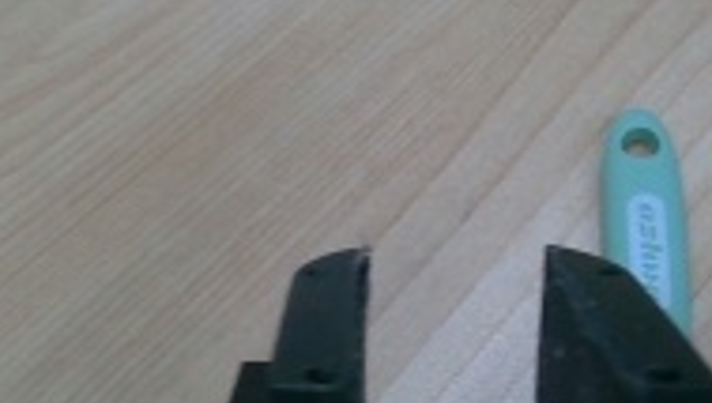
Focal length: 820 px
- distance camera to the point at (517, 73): 7.1 in
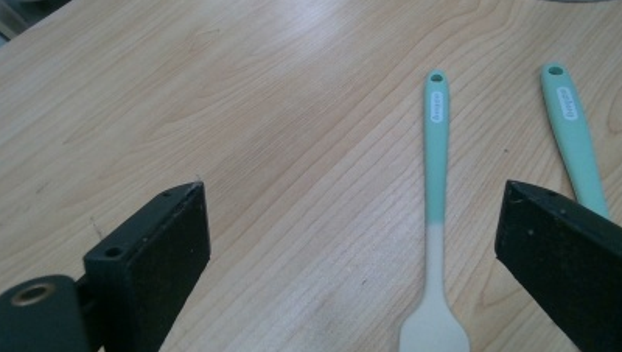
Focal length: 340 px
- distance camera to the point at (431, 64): 9.2 in
